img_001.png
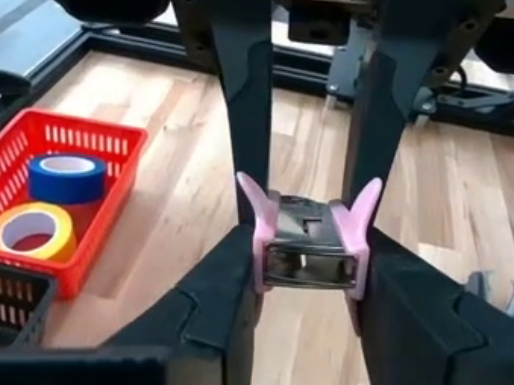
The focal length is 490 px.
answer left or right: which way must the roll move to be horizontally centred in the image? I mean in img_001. Right
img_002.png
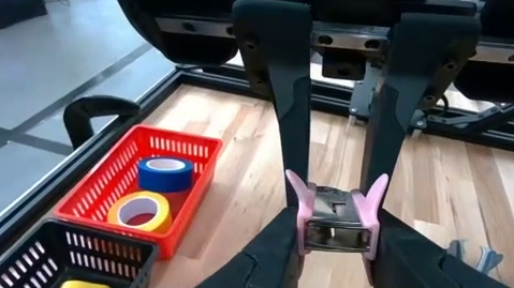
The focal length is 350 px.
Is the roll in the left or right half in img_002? Left
